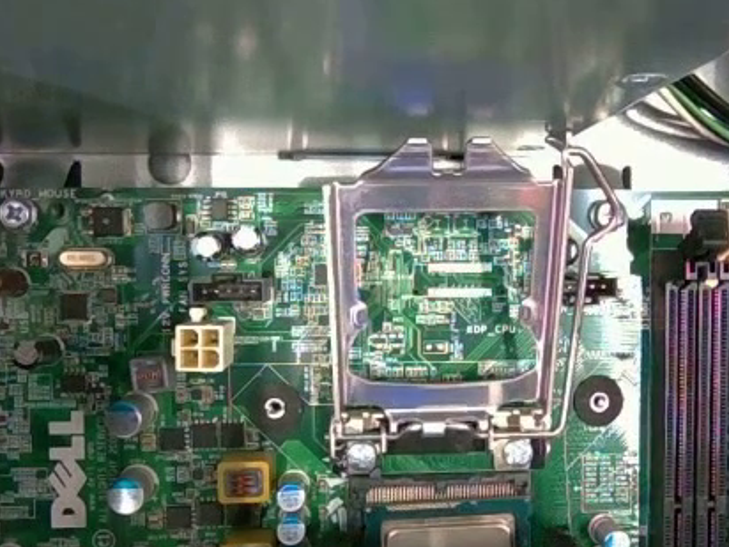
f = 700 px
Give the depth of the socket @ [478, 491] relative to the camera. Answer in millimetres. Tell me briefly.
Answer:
The socket @ [478, 491] appears at a camera distance of 158 millimetres.
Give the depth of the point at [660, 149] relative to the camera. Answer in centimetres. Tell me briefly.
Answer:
The point at [660, 149] appears at a camera distance of 16.9 centimetres.
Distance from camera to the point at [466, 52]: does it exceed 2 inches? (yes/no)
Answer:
Yes.
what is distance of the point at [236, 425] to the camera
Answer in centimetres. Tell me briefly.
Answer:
In this image, the depth of the point at [236, 425] is roughly 16.0 centimetres.
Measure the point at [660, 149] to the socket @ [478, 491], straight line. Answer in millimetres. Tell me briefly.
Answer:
Taking depth into account, the point at [660, 149] and the socket @ [478, 491] are 94 millimetres apart.
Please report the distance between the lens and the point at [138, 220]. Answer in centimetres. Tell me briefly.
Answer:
Relative to the camera, the point at [138, 220] sits at a depth of 15.9 centimetres.
